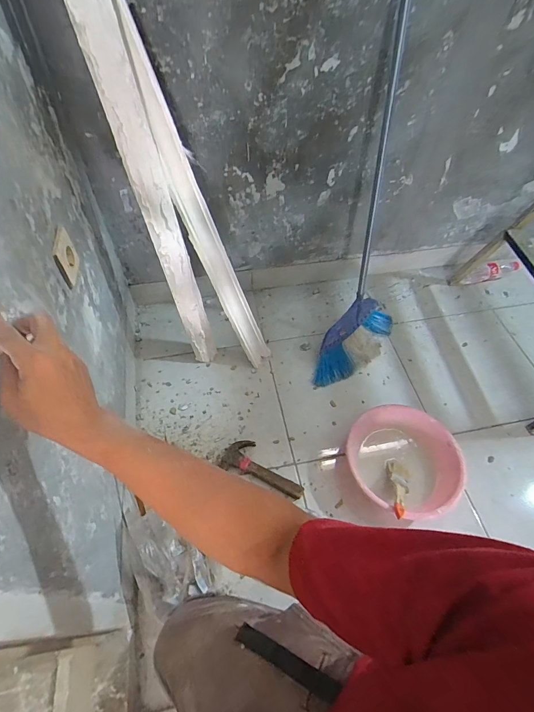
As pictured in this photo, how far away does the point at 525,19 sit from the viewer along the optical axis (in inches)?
30.04

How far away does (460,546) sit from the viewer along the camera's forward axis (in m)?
0.237

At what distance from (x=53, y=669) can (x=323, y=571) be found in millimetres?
748

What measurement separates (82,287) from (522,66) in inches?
42.64

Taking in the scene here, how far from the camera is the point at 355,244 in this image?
1186 millimetres

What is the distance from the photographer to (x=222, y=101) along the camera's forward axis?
79.3 cm

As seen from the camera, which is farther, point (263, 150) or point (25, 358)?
point (263, 150)

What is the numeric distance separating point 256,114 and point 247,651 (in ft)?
3.357

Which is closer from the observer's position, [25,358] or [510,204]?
[25,358]

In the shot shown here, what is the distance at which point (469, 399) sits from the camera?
1.084 meters

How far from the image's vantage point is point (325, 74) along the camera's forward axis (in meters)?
0.788

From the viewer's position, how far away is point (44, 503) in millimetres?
465

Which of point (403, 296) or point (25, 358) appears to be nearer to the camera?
point (25, 358)

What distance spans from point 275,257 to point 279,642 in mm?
996

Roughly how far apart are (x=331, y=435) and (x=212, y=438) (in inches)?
12.79

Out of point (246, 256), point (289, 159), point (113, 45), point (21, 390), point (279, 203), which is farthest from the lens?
point (246, 256)

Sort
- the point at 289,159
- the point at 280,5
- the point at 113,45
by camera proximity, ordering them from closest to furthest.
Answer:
the point at 113,45 → the point at 280,5 → the point at 289,159

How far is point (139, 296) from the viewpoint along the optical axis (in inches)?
47.27

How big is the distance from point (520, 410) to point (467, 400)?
8.53 inches

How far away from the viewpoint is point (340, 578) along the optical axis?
27.7 cm

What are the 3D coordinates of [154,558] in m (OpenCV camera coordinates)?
(-0.221, 0.397, 0.698)

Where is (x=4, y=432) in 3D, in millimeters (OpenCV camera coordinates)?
(-295, 86, 403)

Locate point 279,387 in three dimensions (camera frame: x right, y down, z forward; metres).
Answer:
(0.038, 0.095, 1.063)
